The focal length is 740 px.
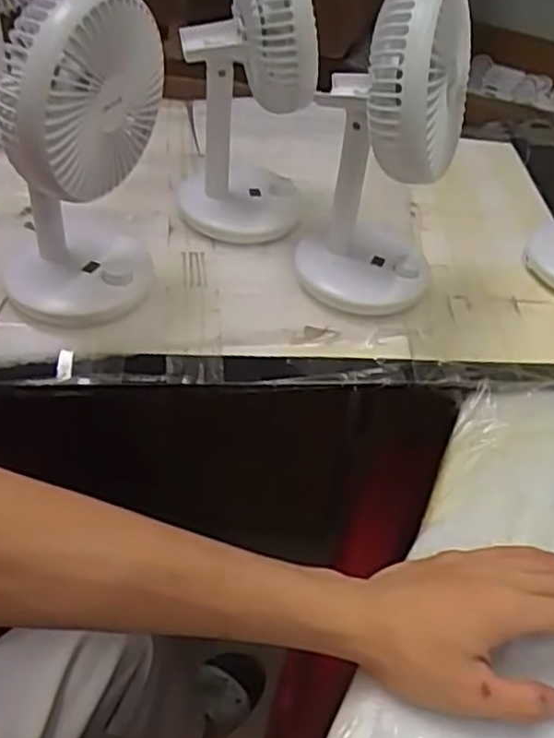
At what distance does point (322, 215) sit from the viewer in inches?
27.46

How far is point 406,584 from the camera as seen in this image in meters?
0.404

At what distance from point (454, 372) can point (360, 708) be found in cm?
26.1

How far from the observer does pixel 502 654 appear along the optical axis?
429mm

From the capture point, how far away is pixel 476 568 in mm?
413

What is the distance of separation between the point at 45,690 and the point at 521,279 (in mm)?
548

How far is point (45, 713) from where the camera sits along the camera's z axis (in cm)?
62.0

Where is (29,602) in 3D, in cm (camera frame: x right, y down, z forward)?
(-11.0, 10.3, 33.1)

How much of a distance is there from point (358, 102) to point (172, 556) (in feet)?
1.079

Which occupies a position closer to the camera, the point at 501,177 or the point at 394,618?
the point at 394,618

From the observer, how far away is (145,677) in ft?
2.427

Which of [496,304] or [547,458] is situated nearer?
[547,458]

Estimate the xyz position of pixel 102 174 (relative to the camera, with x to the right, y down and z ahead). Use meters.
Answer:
(-0.113, -0.126, 0.481)

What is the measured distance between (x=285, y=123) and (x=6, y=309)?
16.22 inches

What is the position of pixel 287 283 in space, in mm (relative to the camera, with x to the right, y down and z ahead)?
(9, -71, 614)

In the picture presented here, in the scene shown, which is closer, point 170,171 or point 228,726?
point 170,171

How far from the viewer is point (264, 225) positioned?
0.651 metres

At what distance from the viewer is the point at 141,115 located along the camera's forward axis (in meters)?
0.504

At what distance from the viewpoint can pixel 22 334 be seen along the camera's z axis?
1.776 feet

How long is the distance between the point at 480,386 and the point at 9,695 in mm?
462

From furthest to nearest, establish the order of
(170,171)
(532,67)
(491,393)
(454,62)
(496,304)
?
(532,67) > (170,171) > (496,304) > (491,393) > (454,62)

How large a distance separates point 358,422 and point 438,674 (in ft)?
0.796

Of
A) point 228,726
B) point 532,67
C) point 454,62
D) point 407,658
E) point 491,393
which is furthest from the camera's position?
point 532,67
